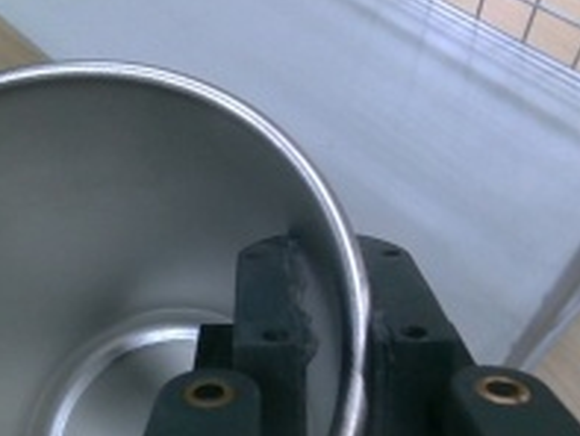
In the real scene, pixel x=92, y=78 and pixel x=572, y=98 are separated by 22.3 centimeters, point to point.
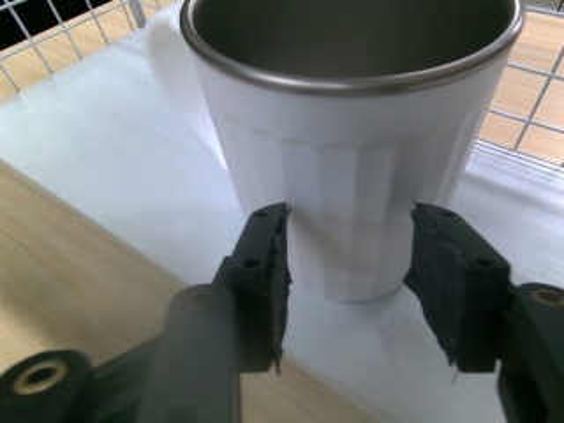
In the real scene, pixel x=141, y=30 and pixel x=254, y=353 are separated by 34.5 centimeters, point to point.
